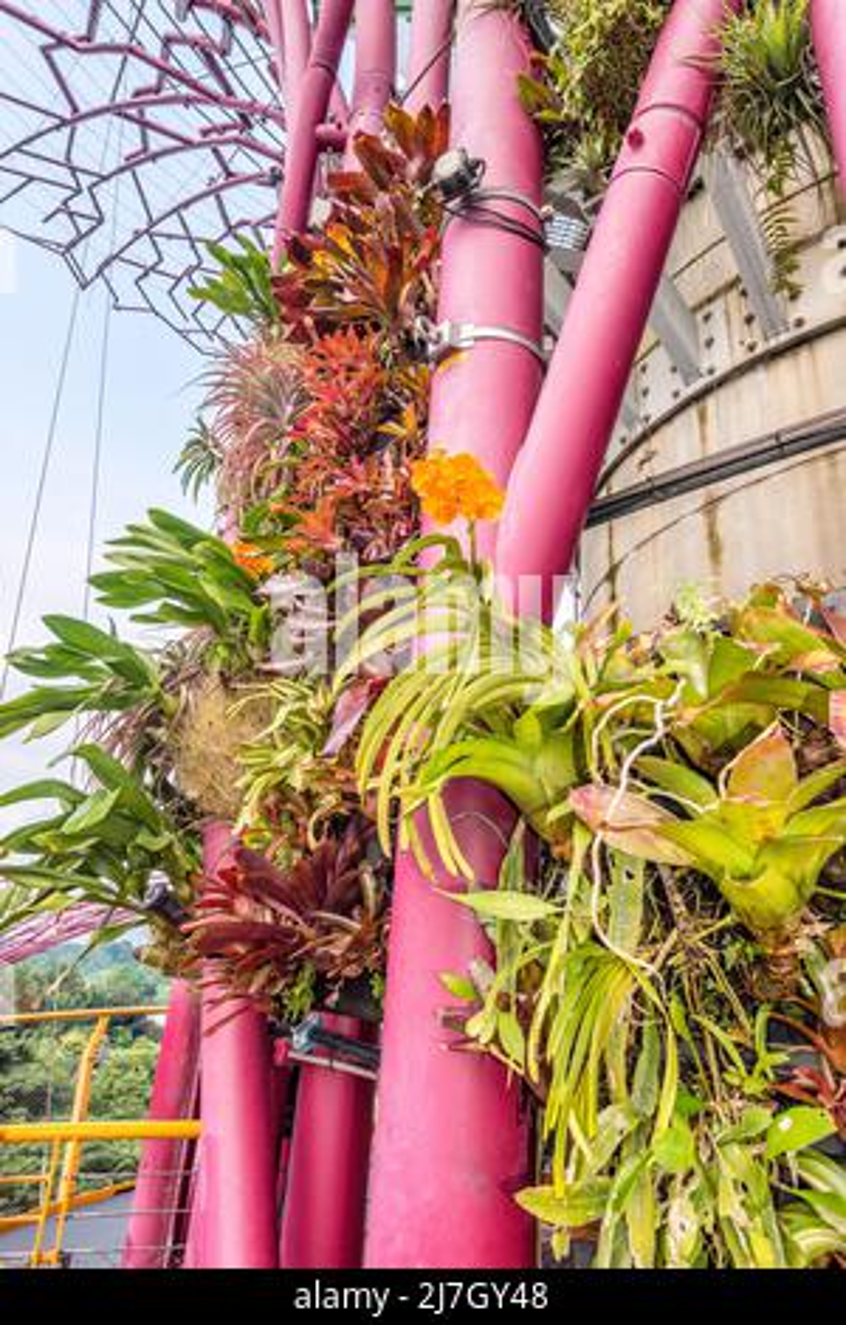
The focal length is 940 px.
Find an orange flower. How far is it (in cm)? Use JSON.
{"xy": [455, 489], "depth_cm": 149.3}
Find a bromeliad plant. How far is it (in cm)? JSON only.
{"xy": [297, 920], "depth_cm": 178.3}
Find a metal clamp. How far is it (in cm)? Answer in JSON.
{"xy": [472, 336], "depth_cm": 204.4}
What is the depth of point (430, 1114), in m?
1.426
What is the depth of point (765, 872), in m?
1.255
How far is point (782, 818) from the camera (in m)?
1.220
